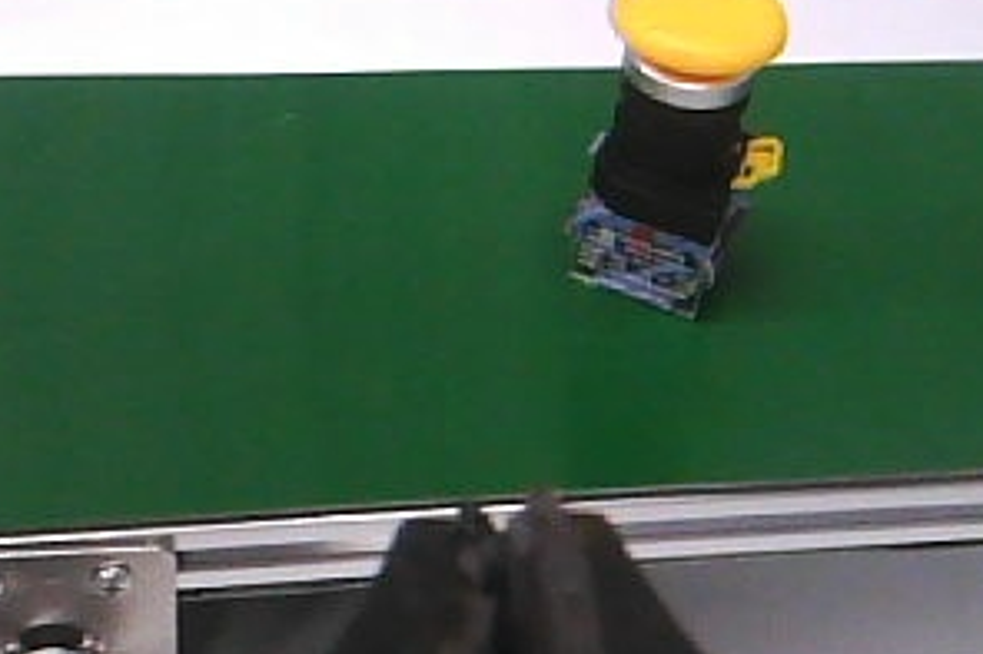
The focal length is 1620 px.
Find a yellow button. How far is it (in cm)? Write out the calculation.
Location: (702, 21)
Edge pixels: (612, 21), (785, 21)
Apparent size = 785 − 612 = 173 px
Actual size ≈ 3.6 cm
Depth = focal length × actual size / apparent size = 1620 × 3.6 / 173 = 33.7 cm
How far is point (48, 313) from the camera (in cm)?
36.0
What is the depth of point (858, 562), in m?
0.42
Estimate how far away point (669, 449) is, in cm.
34.7
